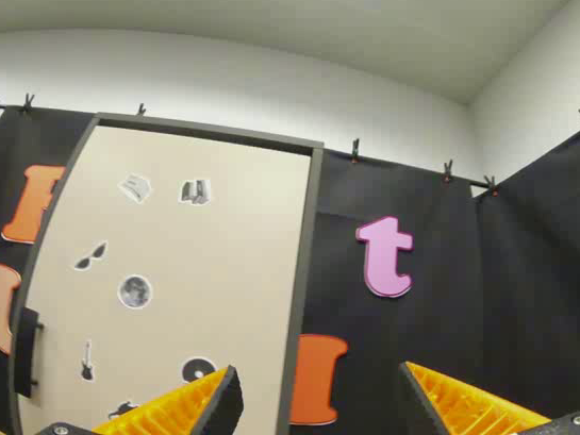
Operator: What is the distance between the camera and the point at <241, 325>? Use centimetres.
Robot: ~41.1 centimetres
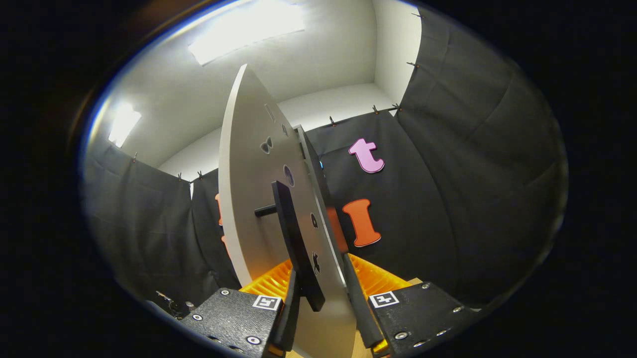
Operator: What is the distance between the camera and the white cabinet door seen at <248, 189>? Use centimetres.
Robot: ~14.5 centimetres
